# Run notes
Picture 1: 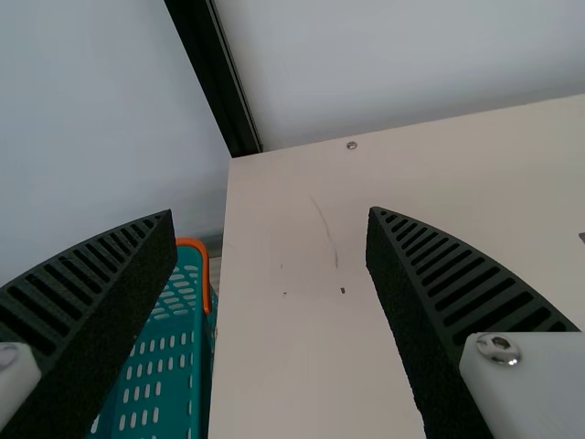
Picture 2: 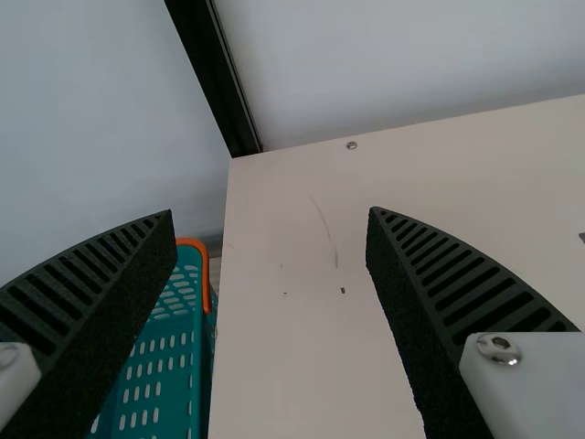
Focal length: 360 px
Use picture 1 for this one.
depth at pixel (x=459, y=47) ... 45 centimeters
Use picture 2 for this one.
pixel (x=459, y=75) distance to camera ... 48 centimeters
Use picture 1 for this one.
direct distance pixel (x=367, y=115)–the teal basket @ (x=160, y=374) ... 52 centimeters
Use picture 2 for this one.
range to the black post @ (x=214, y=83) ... 42 centimeters
